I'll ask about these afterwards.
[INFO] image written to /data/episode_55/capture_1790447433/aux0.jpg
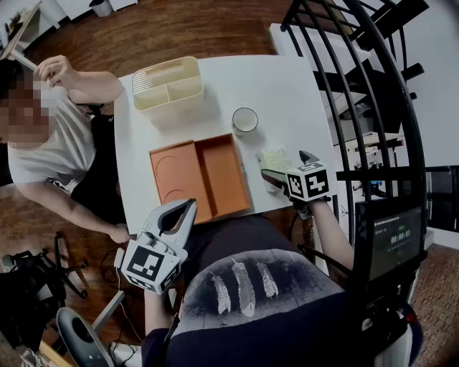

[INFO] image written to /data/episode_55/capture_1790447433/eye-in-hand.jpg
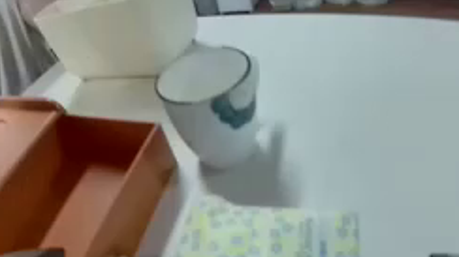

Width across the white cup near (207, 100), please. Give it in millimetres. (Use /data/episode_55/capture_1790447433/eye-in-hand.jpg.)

~71 mm

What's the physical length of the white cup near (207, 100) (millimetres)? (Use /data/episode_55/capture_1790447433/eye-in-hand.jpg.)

~105 mm

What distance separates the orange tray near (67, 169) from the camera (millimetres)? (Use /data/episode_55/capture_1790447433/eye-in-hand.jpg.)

~268 mm

